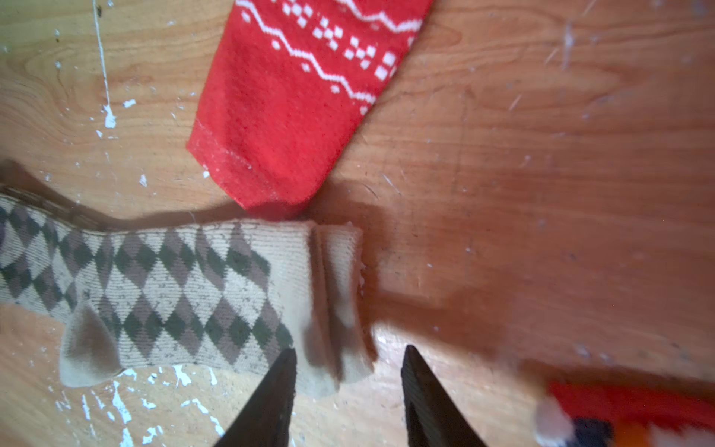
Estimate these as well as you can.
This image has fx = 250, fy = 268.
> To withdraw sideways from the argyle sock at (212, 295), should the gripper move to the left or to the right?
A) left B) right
B) right
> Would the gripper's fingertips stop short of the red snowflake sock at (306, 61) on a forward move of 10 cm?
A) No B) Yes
A) No
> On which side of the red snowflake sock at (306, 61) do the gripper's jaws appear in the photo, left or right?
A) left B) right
B) right
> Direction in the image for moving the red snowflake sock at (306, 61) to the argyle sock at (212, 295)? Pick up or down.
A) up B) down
B) down
